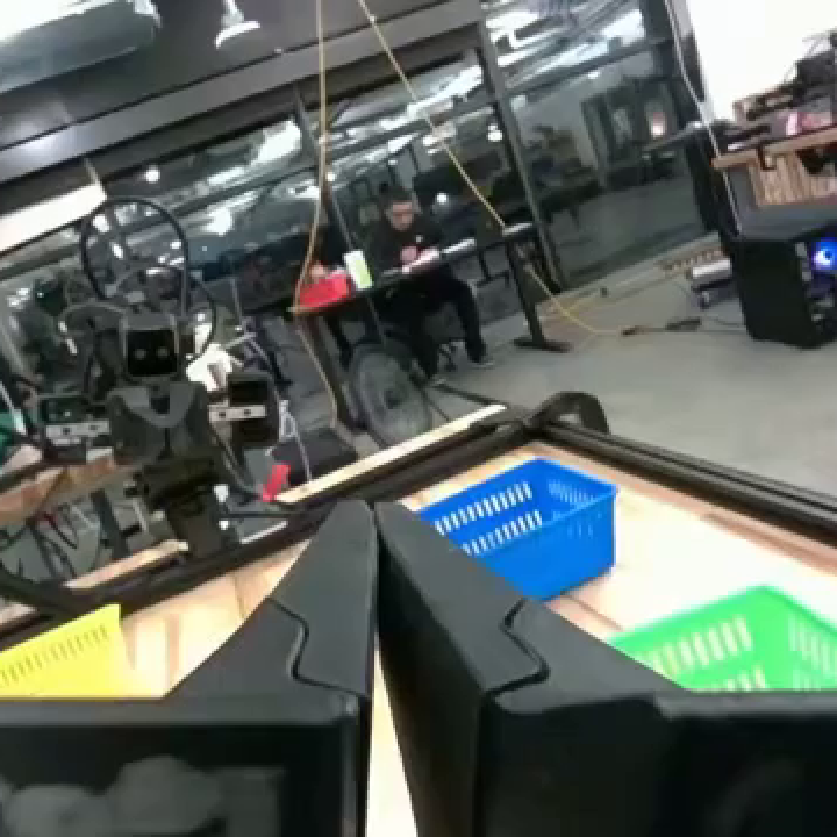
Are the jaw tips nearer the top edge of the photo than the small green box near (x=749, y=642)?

yes

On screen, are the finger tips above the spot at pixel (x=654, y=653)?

yes

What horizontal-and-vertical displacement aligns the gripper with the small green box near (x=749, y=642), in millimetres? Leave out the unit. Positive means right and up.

190, -165

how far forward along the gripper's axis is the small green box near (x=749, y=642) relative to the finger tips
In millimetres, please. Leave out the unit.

194

